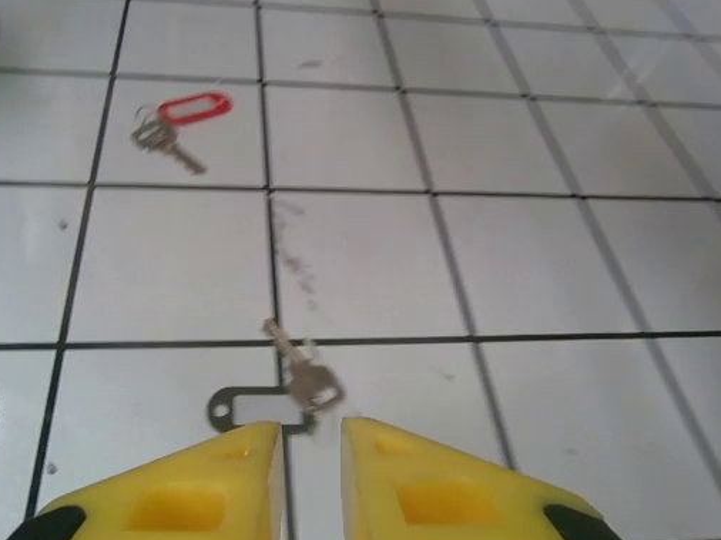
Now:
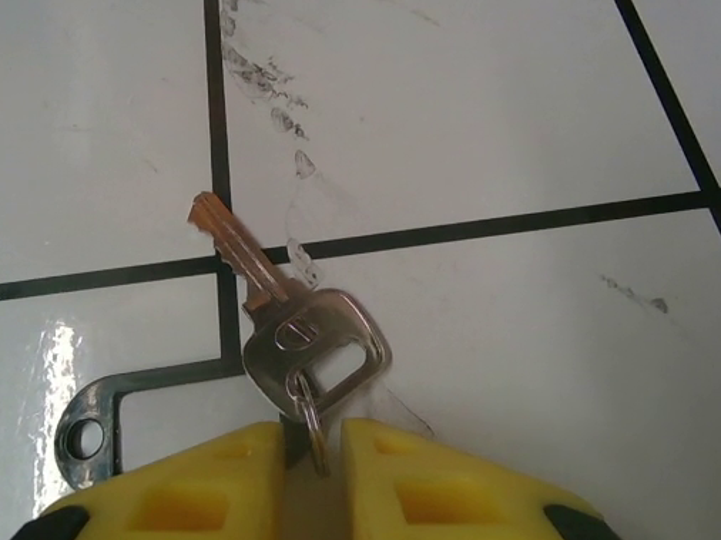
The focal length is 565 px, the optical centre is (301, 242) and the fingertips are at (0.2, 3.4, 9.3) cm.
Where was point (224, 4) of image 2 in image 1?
[276, 227]
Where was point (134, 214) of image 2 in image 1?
[235, 320]
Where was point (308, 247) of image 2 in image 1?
[313, 340]
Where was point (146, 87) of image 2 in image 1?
[239, 261]
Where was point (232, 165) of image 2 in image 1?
[281, 303]
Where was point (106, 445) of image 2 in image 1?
[228, 414]
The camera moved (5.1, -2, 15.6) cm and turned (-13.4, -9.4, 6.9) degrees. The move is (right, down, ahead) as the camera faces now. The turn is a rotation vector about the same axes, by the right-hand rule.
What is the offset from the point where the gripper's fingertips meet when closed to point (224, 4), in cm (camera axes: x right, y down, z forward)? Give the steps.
Same point in image 1: (276, 227)
Lens distortion: small
Without the rotation = (276, 227) rotated by (13.4, 9.4, -6.9) degrees = (360, 89)
Shift in x = 360 − 224 = 136 px
Pixels from centre = 360 − 301 = 59 px
Depth = (focal length × move right − pixels from centre × move ahead) / shift = (565 × 5.1 − 59 × 15.6) / 136 = (2881.5 − 920.4) / 136 = 1961.1 / 136 = 14.4 cm
Right of the camera = (x − centre x) × depth / focal length = (224 − 301) × 14.4 / 565 = -2.0 cm
Down from the camera = (y − centre y) × depth / focal length = (4 − 242) × 14.4 / 565 = -6.1 cm
From the fingertips = (right, down, depth) − fingertips = (-2.0, -6.1, 14.4) − (0.2, 3.4, 9.3) = (-2.2, -9.5, 5.1) cm
Between the fingers? no
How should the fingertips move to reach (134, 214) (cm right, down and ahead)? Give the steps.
Same point in image 1: (235, 320)
Lens distortion: small
Without the rotation = (235, 320) rotated by (13.4, 9.4, -6.9) degrees = (330, 189)
Shift in x = 330 − 134 = 196 px
Pixels from centre = 330 − 301 = 29 px
Depth = (focal length × move right − pixels from centre × move ahead) / shift = (565 × 5.1 − 29 × 15.6) / 196 = (2881.5 − 452.4) / 196 = 2429.1 / 196 = 12.4 cm
Right of the camera = (x − centre x) × depth / focal length = (134 − 301) × 12.4 / 565 = -3.7 cm
Down from the camera = (y − centre y) × depth / focal length = (214 − 242) × 12.4 / 565 = -0.6 cm
From the fingertips = (right, down, depth) − fingertips = (-3.7, -0.6, 12.4) − (0.2, 3.4, 9.3) = (-3.9, -4.0, 3.1) cm
Between the fingers? no
